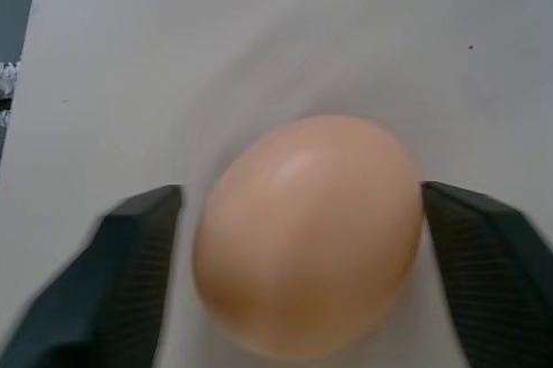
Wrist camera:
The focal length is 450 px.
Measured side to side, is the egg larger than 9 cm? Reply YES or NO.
NO.
